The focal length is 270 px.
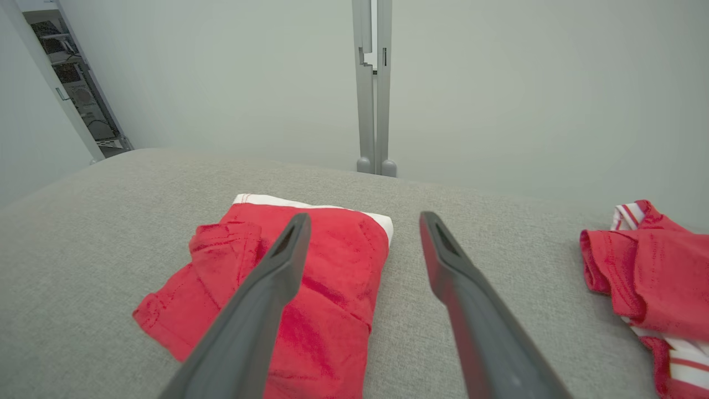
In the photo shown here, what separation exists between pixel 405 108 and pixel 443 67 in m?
0.12

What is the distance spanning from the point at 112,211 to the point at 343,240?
1.140 ft

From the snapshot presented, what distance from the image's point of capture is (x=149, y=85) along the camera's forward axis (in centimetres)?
87.0

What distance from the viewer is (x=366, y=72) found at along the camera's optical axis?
61.8 cm

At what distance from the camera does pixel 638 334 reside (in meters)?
0.19

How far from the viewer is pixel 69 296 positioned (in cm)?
24.9

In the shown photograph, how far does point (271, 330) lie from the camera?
0.227 ft

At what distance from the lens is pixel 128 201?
376mm

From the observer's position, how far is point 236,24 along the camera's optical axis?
65.7cm

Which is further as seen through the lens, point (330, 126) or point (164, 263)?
point (330, 126)

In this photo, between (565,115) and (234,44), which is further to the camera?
(234,44)

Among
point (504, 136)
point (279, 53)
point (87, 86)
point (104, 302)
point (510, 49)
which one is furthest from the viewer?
point (87, 86)

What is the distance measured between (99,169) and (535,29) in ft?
2.73

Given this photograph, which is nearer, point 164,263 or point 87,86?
point 164,263

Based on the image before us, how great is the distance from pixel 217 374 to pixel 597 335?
0.26 m

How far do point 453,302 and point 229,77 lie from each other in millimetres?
854

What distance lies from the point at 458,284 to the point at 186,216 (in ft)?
1.15

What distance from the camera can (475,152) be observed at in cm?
63.2

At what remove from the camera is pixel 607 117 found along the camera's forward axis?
50.1 cm

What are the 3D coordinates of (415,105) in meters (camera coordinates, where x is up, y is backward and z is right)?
(0.214, -0.620, 0.139)

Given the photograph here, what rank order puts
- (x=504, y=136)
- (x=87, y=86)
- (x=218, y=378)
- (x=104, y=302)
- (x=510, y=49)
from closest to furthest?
1. (x=218, y=378)
2. (x=104, y=302)
3. (x=510, y=49)
4. (x=504, y=136)
5. (x=87, y=86)

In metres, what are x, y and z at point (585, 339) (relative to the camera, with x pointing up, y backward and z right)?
(-0.102, -0.193, 0.170)

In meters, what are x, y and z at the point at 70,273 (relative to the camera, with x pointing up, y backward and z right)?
(-0.077, -0.272, -0.296)
